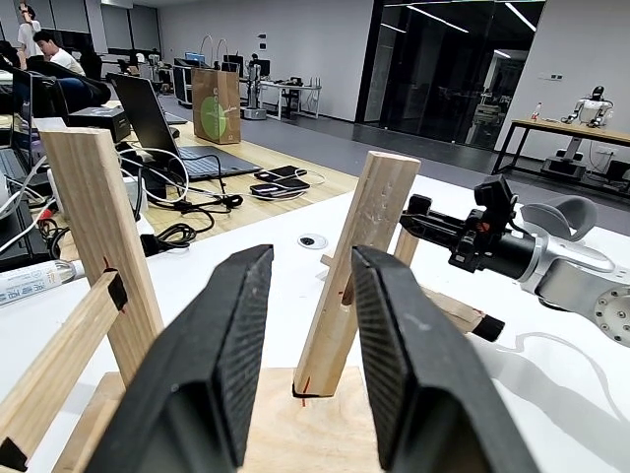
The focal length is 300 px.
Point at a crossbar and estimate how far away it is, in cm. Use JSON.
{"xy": [59, 368], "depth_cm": 15.3}
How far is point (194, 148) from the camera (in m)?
1.090
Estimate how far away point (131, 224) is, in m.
0.213
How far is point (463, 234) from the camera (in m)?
0.322
